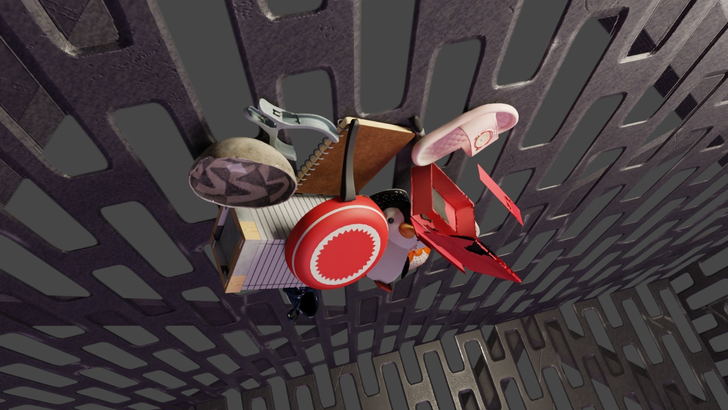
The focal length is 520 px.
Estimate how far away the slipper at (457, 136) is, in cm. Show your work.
Opposite edges: (415, 165), (515, 108)
Physical size across the line of sight ≈ 22.3 cm
Size in the image = √((515 - 415)² + (165 - 108)²) = 115 px
Depth = focal length × physical size / size in the image = 520 × 22.3 / 115 = 100.8 cm
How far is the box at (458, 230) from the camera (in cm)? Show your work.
Opposite edges: (479, 165), (478, 273)
Physical size across the line of sight ≈ 22.6 cm
Size in the image = √((479 - 478)² + (273 - 165)²) = 108 px
Depth = focal length × physical size / size in the image = 520 × 22.6 / 108 = 108.8 cm
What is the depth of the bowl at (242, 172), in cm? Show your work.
Opposite edges: (188, 172), (294, 172)
Physical size across the line of sight ≈ 18.0 cm
Size in the image = 294 - 188 = 106 px
Depth = focal length × physical size / size in the image = 520 × 18.0 / 106 = 88.3 cm
